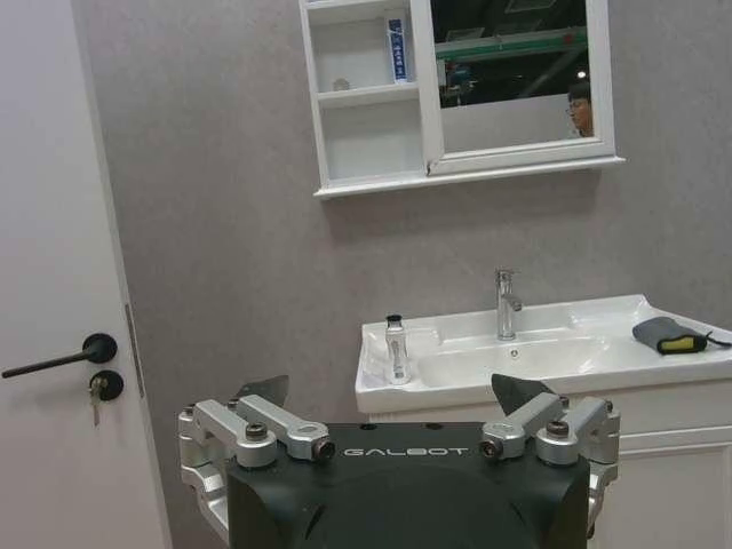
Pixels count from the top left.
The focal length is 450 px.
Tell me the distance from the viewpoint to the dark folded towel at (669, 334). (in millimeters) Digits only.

975

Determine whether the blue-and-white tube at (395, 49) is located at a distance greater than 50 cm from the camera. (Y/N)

Y

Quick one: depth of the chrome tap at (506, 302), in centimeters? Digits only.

122.5

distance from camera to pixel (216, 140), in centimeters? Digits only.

127.0

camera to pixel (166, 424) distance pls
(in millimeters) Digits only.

1381

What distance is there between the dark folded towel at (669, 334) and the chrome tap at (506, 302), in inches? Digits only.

15.0

